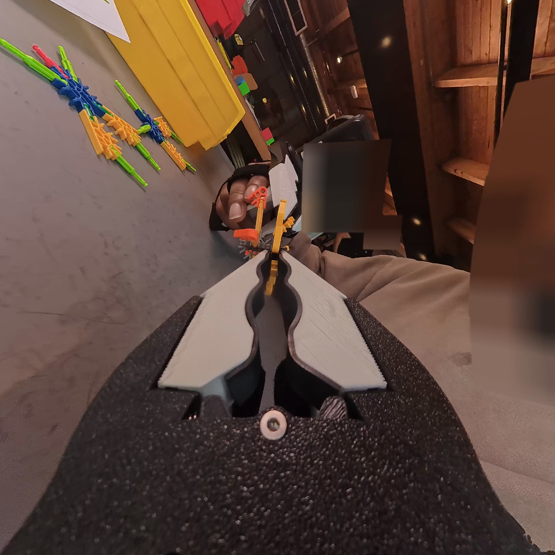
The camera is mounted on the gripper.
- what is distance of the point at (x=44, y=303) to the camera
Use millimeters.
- Its depth is about 105 mm.
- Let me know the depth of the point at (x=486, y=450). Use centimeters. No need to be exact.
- The point at (x=486, y=450) sits about 21 cm away.
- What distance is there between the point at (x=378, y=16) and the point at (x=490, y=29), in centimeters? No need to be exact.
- My estimate is 123 cm.
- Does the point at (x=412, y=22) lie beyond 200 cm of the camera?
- yes
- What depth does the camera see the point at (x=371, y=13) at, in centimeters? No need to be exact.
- Roughly 283 cm from the viewpoint.
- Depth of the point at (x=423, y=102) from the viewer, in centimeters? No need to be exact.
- About 335 cm.
